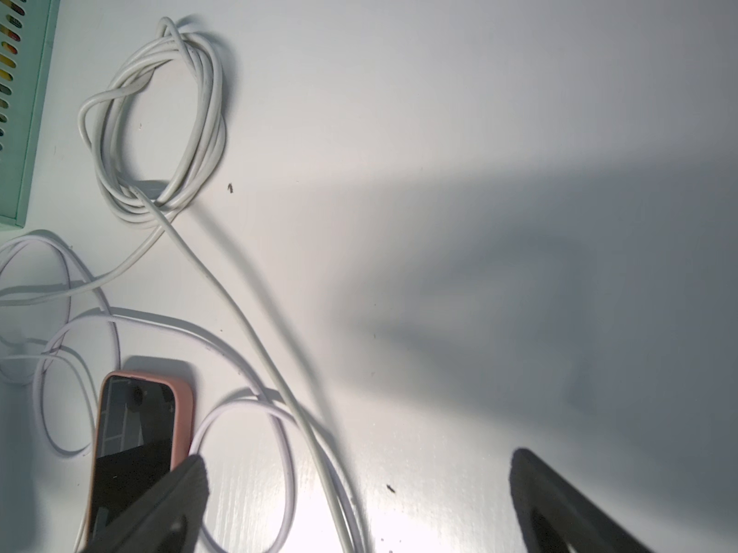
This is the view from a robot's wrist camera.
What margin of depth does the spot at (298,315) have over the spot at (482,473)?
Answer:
About 1.4 inches.
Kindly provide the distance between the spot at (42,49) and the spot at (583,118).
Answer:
About 17.5 inches, straight-line.
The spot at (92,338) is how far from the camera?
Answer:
The depth is 8.5 inches.
